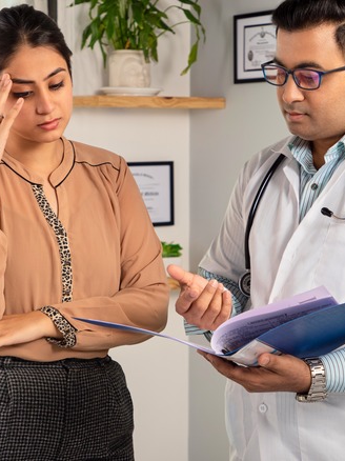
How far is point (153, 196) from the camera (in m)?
3.732
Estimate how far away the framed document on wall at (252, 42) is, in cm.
352.7
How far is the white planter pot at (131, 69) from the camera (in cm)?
343.4
